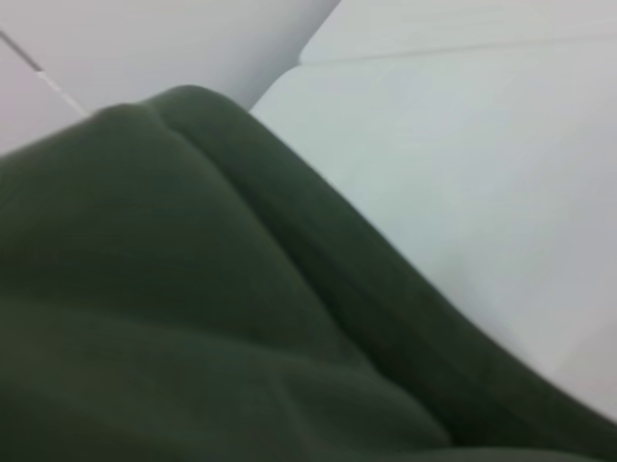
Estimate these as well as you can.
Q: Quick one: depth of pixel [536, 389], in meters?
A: 0.271 m
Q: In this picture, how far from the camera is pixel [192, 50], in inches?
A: 27.7 in
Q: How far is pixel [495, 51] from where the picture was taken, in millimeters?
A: 474 mm
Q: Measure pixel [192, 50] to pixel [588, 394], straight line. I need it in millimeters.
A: 595 mm
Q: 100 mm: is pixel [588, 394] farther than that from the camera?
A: Yes
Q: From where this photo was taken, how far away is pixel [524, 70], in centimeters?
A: 43.4 cm
